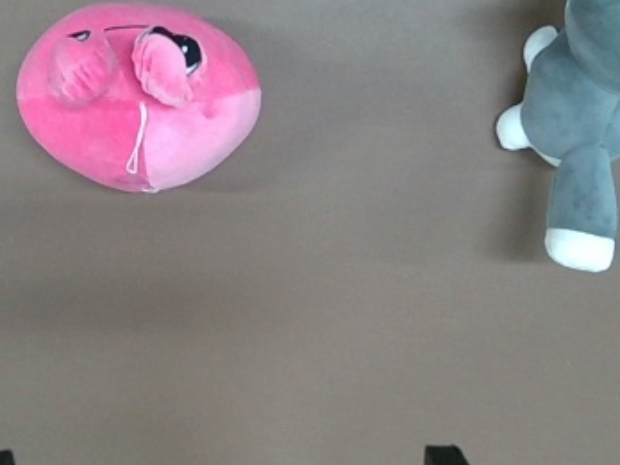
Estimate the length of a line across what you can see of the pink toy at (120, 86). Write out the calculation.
True size ~ 16.6 cm
Opposite edges: (36, 44), (236, 144)
Apparent size = sqrt((236 - 36)**2 + (144 - 44)**2) = 224 px
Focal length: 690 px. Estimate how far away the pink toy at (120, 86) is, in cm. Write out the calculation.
Distance = focal length * true size / apparent size = 690 * 16.6 / 224 = 51.1 cm
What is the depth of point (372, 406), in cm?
68.5
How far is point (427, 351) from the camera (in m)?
0.67
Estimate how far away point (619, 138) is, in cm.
54.8
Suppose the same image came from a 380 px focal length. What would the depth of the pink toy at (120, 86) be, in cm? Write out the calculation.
Distance = focal length * true size / apparent size = 380 * 16.6 / 224 = 28.2 cm
